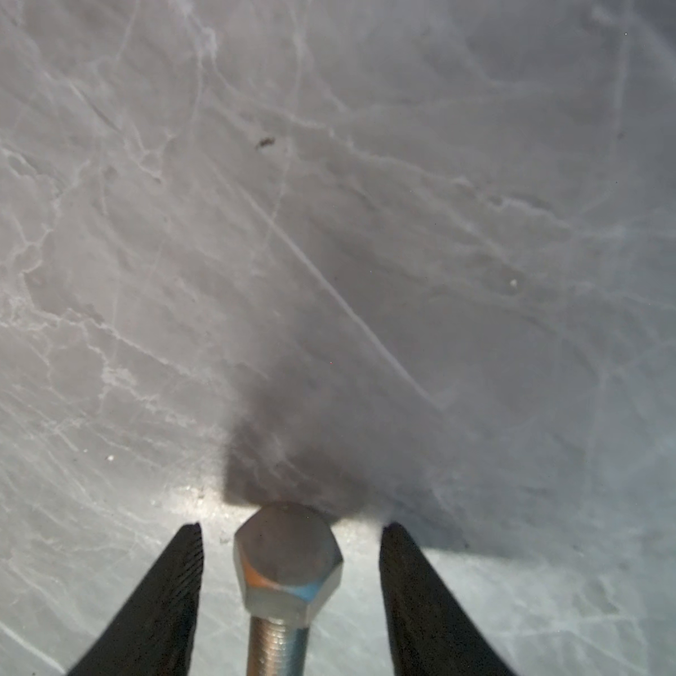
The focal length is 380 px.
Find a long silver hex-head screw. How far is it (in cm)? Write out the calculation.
Location: (289, 561)
Edges: (242, 594), (338, 584)
Apparent size = sqrt((338 - 242)**2 + (594 - 584)**2) = 97 px
Actual size ~ 2.2 cm
Distance = focal length * actual size / apparent size = 380 * 2.2 / 97 = 8.6 cm
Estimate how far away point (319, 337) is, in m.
0.094
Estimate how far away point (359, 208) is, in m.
0.087
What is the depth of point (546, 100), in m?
0.077
